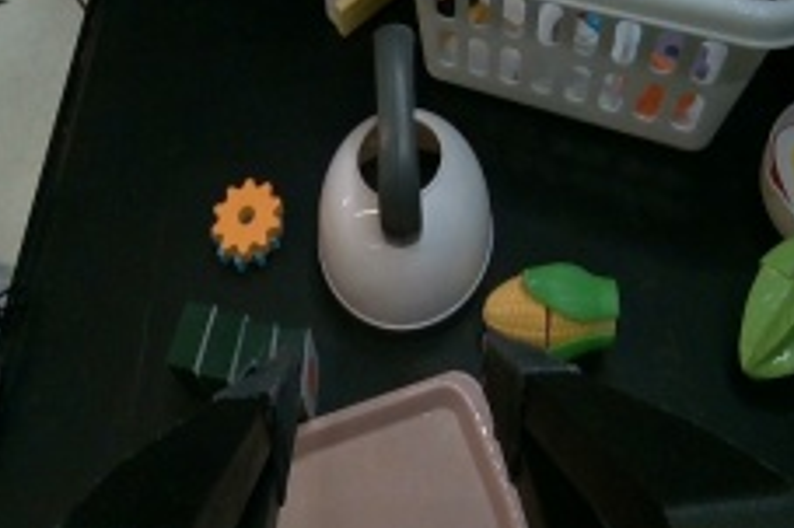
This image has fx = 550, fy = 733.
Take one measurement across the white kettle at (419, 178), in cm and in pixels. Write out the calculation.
True span ≈ 10.2 cm
Opposite edges: (327, 178), (480, 178)
Span in pixels = 480 - 327 = 153 px
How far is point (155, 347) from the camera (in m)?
0.394
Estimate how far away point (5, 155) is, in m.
1.469
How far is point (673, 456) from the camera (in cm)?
8.4
